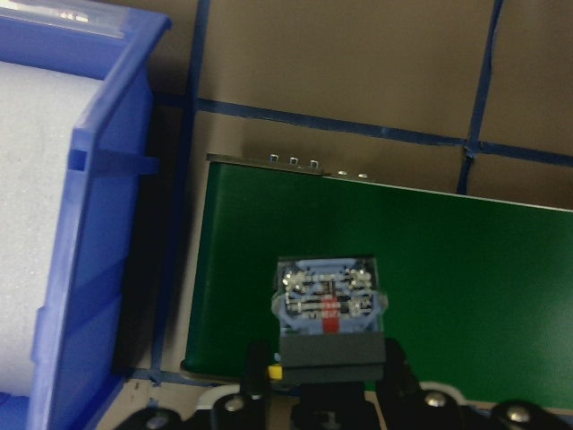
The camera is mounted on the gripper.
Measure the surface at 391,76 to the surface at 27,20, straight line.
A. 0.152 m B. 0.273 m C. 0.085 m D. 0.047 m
B
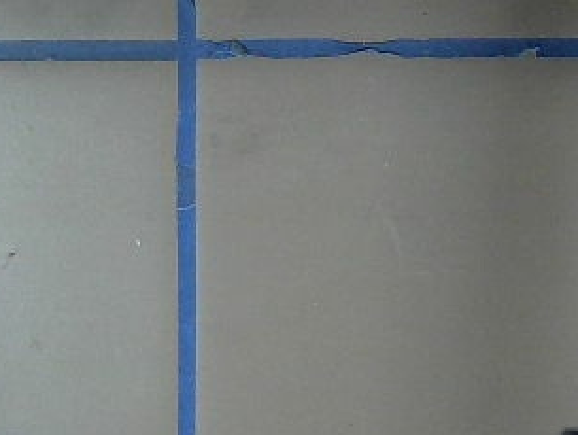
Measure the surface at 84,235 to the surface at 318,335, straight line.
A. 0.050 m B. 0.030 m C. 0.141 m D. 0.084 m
C
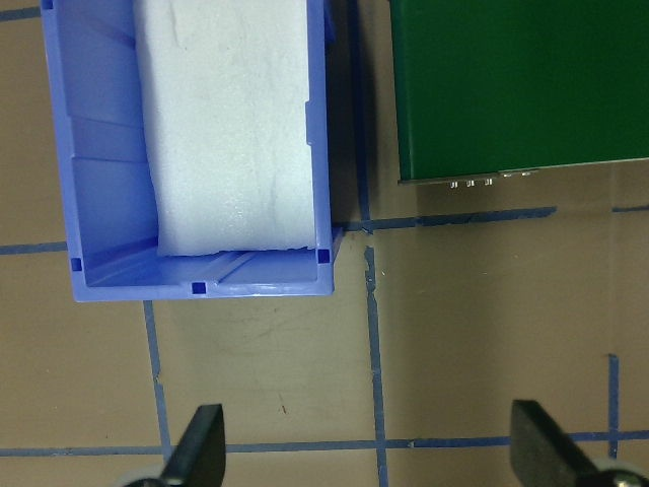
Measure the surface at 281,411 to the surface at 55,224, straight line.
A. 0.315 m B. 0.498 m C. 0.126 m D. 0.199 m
A
